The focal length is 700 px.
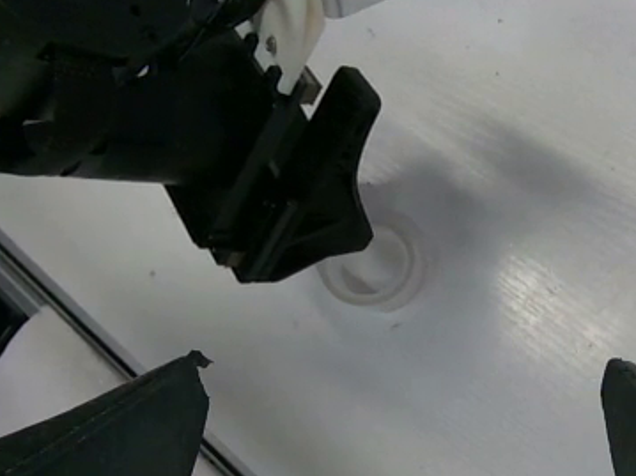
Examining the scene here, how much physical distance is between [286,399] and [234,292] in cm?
7.1

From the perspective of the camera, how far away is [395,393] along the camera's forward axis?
1.141 feet

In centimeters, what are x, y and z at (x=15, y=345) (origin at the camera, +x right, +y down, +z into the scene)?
(-18.6, 6.8, 46.1)

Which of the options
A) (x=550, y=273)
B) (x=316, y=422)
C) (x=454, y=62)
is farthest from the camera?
(x=454, y=62)

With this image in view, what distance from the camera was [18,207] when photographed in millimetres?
503

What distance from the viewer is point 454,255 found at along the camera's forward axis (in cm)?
35.5

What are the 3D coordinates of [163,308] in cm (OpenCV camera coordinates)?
(-8.9, 4.3, 42.7)

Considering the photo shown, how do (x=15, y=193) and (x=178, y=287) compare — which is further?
(x=15, y=193)

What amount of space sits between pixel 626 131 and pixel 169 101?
0.724 ft

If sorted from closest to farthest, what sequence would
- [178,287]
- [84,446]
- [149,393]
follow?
[84,446], [149,393], [178,287]

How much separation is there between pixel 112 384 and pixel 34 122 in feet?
0.810

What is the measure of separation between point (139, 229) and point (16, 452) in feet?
1.189

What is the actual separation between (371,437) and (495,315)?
3.47 inches

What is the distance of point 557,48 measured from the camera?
363 mm

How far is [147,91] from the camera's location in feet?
0.785

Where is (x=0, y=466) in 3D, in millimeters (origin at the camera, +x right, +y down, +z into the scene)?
(-39, 29, 92)

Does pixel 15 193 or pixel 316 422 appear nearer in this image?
pixel 316 422

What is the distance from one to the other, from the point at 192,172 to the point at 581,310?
0.187m

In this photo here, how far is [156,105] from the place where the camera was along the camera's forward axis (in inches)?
9.58

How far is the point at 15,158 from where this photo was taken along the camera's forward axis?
0.730 ft

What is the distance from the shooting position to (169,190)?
31.1 cm

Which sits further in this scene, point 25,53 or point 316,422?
point 316,422

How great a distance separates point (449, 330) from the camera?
13.57 inches
